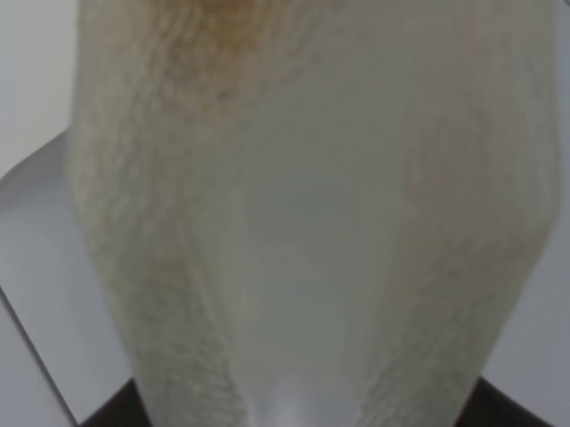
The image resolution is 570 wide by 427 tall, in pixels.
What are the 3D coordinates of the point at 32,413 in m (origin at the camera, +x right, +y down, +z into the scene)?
(-0.141, 0.111, 0.306)

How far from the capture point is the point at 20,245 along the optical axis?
0.34 metres

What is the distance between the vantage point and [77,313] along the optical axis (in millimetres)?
322

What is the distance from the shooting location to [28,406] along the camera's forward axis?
0.31m

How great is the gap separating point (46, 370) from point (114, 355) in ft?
0.13

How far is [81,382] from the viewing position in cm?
30.8

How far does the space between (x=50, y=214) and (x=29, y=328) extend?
0.07 meters

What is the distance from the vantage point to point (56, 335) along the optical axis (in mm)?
320

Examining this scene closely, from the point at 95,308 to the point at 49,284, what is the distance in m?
0.04

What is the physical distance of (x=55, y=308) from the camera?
0.33 m

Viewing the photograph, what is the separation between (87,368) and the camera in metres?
0.31

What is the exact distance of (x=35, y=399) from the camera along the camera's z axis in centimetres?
30.8

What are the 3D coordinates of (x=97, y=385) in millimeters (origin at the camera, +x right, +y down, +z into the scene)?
(-105, 95, 305)

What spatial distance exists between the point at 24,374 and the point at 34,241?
8.1cm

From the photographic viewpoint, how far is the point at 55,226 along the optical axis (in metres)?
0.34

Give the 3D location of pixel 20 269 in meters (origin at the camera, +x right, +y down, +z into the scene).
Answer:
(-0.163, 0.032, 0.337)
